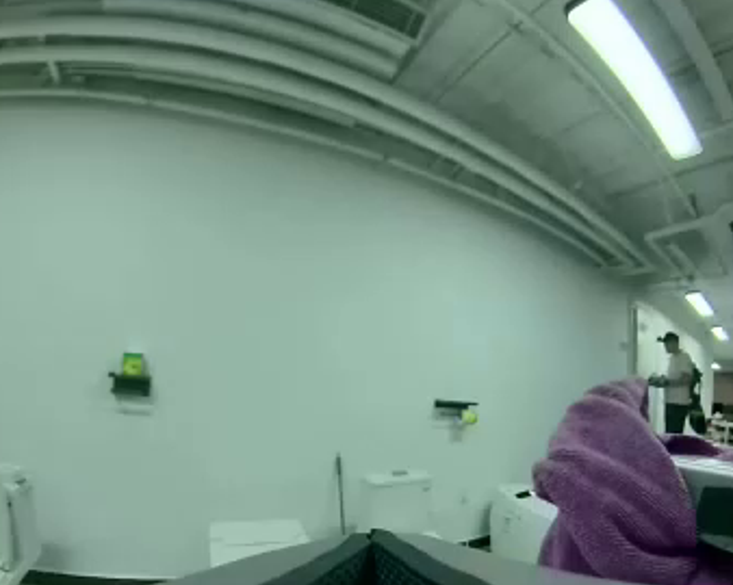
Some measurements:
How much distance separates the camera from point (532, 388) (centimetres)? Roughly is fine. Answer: 235 centimetres
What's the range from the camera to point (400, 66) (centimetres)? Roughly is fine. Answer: 177 centimetres
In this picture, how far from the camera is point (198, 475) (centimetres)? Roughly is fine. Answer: 131 centimetres
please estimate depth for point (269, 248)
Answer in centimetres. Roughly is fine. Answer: 170 centimetres
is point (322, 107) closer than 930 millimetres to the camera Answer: no
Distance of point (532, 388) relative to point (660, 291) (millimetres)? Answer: 2987 millimetres
